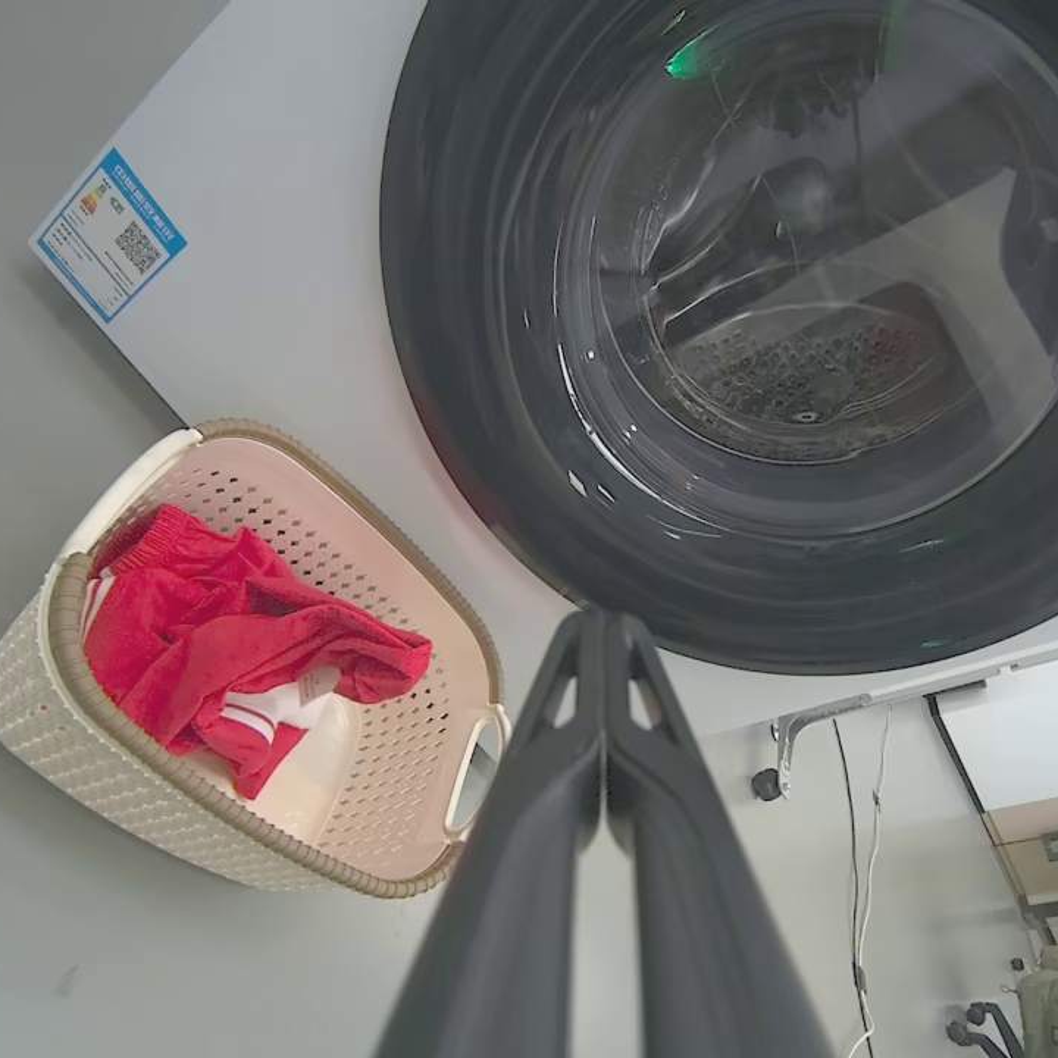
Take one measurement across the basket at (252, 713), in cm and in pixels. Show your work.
Real size ≈ 23.3 cm
Opposite edges: (164, 849), (382, 517)
Size in the image = √((382 - 164)² + (849 - 517)²) = 397 px
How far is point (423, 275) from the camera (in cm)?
41.4
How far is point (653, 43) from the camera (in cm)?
37.0
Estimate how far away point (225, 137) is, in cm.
42.5
